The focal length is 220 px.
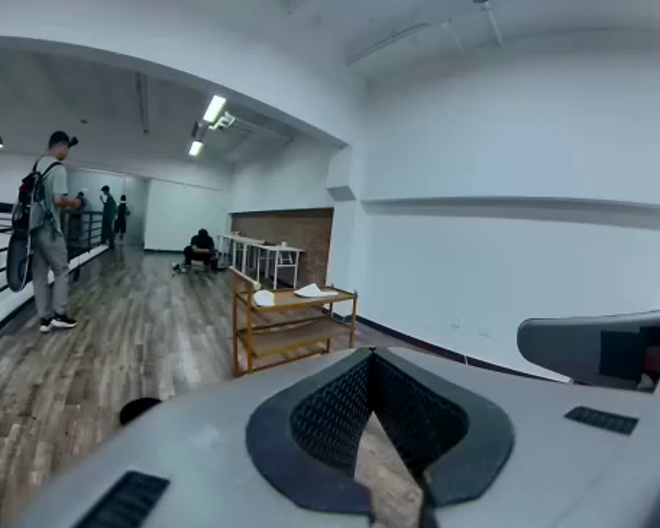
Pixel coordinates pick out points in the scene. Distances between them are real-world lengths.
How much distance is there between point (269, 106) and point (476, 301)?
2.515 meters

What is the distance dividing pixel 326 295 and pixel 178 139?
20.554ft

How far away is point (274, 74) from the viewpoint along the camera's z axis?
1610 millimetres

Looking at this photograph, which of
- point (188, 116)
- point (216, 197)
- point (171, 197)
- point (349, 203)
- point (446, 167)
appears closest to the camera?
point (446, 167)

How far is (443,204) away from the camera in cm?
180.8

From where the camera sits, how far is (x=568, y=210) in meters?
1.006

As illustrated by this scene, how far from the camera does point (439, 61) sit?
5.079ft

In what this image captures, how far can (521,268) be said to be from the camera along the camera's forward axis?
131.0cm

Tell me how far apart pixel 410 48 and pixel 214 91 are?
1.976 meters

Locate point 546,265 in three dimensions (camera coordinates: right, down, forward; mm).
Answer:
(1582, 49, 1162)

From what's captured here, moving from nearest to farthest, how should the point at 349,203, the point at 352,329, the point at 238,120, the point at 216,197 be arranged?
the point at 352,329 < the point at 349,203 < the point at 238,120 < the point at 216,197

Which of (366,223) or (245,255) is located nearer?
(366,223)

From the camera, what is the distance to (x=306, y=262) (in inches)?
140.25

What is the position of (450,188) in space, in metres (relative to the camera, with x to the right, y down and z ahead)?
(1.018, -0.638, 1.616)

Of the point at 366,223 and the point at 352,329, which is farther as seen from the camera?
the point at 366,223

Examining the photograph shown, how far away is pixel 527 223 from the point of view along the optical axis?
1258 millimetres

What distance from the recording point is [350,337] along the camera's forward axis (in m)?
1.414

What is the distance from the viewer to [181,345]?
171.9 cm

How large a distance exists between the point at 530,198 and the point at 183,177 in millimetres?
6956

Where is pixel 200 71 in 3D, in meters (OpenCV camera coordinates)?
(-1.082, -1.444, 1.261)

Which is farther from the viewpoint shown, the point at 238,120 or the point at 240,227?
the point at 240,227

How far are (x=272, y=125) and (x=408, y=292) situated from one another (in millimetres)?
3949

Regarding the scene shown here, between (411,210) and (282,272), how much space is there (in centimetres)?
277.4
